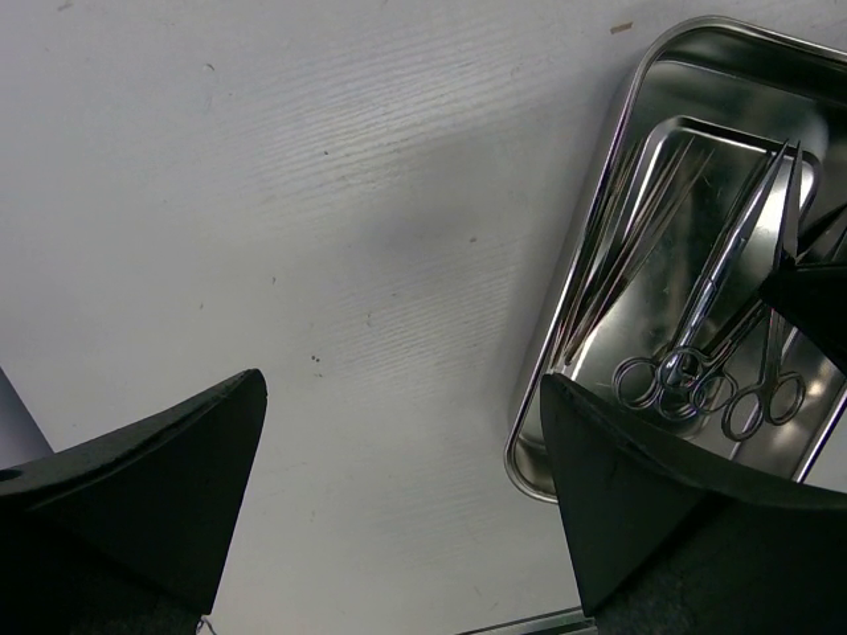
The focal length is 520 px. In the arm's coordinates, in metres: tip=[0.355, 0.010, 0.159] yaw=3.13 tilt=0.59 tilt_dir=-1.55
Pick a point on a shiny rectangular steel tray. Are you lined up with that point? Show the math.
Shiny rectangular steel tray: pixel (721, 82)
Spot straight below the gripper: (421, 278)
Error right in the picture: about 0.148 m
Error up in the picture: about 0.101 m
Picture right, in the arm's axes = (cos(yaw), sin(yaw)) = (cos(3.13), sin(3.13)) = (-1.000, 0.012)
Picture up, in the arm's axes = (-sin(yaw), cos(yaw)) = (-0.012, -1.000)
Move = error right * picture right + error up * picture up = 0.148 * (-1.000, 0.012) + 0.101 * (-0.012, -1.000) = (-0.149, -0.099) m
Target = tip + move = (0.355, 0.010) + (-0.149, -0.099) = (0.206, -0.089) m
Length of the move = sqrt((-0.149)^2 + (-0.099)^2) = 0.179 m
Lined up (within 0.02 m)? 0.179 >= 0.02, so no
